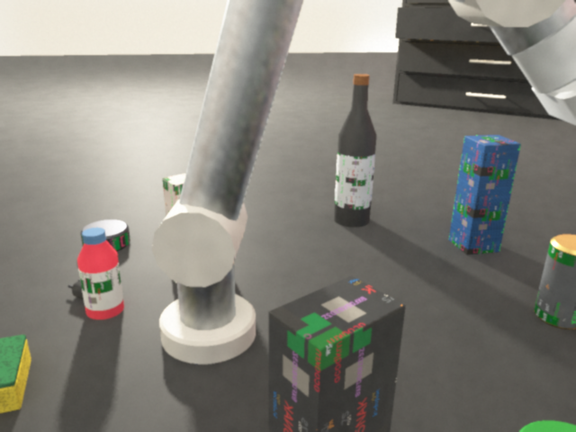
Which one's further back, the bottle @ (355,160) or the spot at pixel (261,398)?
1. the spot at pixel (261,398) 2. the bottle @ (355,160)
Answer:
2
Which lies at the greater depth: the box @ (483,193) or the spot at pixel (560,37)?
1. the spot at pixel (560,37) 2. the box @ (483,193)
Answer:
2
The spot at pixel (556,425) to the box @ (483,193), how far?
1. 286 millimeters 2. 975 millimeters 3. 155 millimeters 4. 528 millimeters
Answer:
4
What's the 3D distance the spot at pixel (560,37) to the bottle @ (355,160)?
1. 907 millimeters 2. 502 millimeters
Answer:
2
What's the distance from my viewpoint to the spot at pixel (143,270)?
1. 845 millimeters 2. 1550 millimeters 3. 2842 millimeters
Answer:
1
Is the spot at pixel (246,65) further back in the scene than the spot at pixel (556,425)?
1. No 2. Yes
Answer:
2
